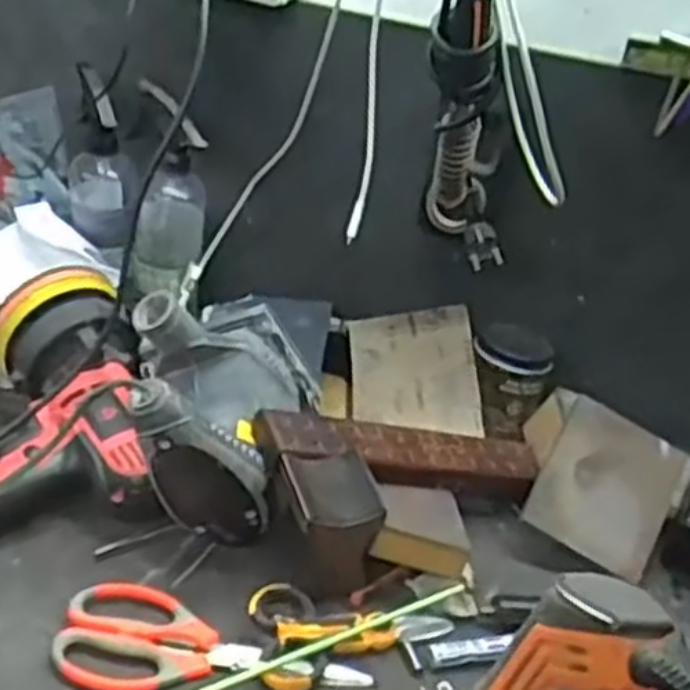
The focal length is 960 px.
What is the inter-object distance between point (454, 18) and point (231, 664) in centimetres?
44.6

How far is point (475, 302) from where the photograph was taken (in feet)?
2.927

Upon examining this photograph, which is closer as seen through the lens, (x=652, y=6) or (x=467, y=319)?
(x=652, y=6)

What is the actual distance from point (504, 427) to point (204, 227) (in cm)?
34.2

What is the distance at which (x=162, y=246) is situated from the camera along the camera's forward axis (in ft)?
3.001

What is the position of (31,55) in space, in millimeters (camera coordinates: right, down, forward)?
(-313, -288, 941)

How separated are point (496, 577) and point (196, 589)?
22.4cm

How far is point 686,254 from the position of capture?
2.892 ft

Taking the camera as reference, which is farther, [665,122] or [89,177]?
[89,177]

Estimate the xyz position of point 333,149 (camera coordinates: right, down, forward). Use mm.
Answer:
(-11, -176, 861)

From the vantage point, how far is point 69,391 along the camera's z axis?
73.7 cm

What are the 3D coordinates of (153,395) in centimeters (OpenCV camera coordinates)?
(-12.9, 3.4, 64.0)

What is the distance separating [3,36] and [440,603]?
2.279 feet

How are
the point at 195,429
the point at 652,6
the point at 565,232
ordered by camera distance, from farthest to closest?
1. the point at 565,232
2. the point at 652,6
3. the point at 195,429

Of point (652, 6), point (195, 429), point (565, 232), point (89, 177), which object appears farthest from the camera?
point (89, 177)

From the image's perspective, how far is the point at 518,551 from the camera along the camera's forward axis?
0.765m

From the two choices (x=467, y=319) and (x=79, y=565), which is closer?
(x=79, y=565)

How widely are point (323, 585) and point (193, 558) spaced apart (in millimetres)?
99

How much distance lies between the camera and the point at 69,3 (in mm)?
891

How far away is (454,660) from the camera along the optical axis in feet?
2.102

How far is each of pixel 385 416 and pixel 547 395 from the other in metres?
0.145

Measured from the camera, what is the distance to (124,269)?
93.0cm

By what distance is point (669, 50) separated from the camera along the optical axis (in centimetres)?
75.2
